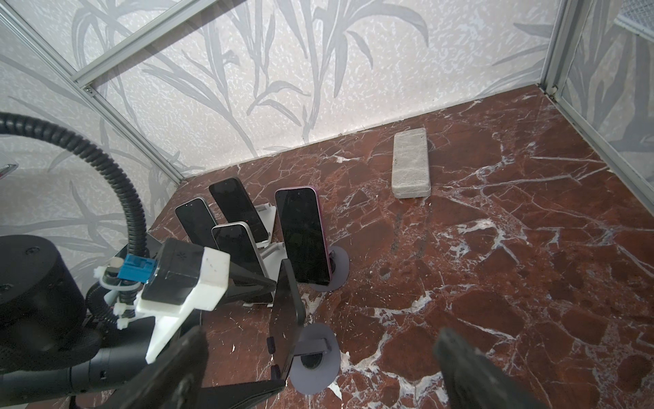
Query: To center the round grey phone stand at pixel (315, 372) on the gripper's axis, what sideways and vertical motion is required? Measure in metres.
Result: 0.01m to the left and 0.25m down
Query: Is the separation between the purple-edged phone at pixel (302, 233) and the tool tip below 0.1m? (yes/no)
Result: no
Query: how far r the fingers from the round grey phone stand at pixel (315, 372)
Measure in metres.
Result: 0.29m
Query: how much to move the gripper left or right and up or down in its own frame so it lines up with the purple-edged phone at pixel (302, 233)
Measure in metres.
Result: 0.03m to the left and 0.10m down
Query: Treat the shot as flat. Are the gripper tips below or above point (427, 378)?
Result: above
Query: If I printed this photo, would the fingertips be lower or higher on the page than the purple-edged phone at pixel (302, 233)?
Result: lower
